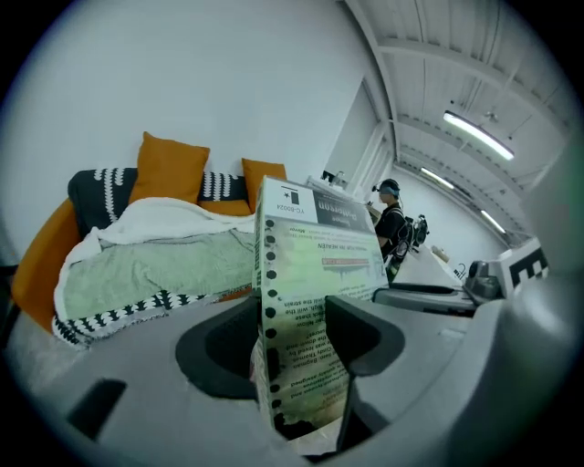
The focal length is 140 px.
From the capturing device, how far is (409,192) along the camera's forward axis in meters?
3.992

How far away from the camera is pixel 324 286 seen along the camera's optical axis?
0.348 feet

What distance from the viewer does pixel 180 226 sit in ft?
1.801

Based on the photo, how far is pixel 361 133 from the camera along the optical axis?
2157mm

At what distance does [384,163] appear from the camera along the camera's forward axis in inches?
150.04

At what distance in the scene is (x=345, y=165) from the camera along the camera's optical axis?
2367 millimetres

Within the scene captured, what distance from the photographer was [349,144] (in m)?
2.058

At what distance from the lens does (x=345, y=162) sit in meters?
2.305

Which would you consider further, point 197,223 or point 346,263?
point 197,223

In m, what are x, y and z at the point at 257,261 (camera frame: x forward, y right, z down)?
(0.101, -0.026, 0.025)

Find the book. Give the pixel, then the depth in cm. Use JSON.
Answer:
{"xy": [306, 319], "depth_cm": 9.6}

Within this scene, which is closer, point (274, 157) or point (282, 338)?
point (282, 338)

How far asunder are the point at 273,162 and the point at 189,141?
2.234 feet

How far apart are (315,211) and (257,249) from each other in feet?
0.197

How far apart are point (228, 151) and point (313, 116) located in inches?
35.23

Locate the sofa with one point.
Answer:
(41, 264)

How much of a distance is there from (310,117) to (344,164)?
1459 millimetres

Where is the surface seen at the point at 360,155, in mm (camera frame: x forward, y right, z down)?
(2599, 1489, -1595)
